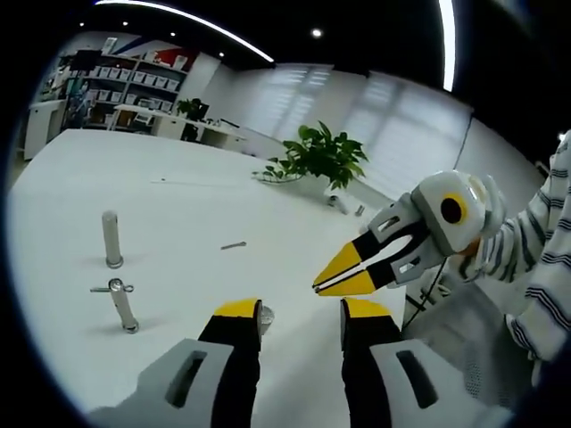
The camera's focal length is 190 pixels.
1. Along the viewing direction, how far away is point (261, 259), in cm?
That's 30.8 cm.
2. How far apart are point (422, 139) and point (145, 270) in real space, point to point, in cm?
About 277.5 cm.
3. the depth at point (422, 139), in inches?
Close to 76.8 in.
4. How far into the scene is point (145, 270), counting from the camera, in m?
0.165 m from the camera.
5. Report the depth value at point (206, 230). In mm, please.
Roughly 301 mm.
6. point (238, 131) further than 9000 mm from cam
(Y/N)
N
